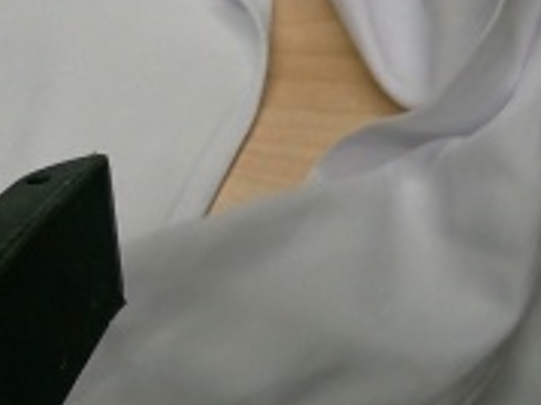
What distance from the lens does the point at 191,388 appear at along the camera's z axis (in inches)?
5.57

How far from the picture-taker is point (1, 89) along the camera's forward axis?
19.5 cm

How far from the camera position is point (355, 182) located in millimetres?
163

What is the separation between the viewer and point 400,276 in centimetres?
14.8

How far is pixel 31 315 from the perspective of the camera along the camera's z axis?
0.234 ft

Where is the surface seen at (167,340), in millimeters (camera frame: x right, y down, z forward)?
(-22, 29, 148)

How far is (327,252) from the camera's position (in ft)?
0.50

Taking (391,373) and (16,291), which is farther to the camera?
(391,373)

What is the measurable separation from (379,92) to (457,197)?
4.2 centimetres

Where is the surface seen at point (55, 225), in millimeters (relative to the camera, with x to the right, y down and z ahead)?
(-24, 2, 77)

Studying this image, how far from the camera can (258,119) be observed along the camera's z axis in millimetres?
179

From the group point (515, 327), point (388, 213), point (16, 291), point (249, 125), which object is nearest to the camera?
point (16, 291)

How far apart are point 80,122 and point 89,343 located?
11.1 cm

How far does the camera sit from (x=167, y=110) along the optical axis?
0.603 ft

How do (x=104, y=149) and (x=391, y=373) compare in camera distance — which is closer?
(x=391, y=373)

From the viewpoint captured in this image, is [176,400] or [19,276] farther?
[176,400]

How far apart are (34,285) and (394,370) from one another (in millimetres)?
86

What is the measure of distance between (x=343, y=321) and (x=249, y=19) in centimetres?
10.1

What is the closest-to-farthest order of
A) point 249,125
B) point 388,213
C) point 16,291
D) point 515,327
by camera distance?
1. point 16,291
2. point 515,327
3. point 388,213
4. point 249,125

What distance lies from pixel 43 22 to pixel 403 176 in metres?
0.12

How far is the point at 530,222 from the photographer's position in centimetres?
14.3

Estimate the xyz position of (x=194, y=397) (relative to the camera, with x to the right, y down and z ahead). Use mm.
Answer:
(-15, 39, 140)
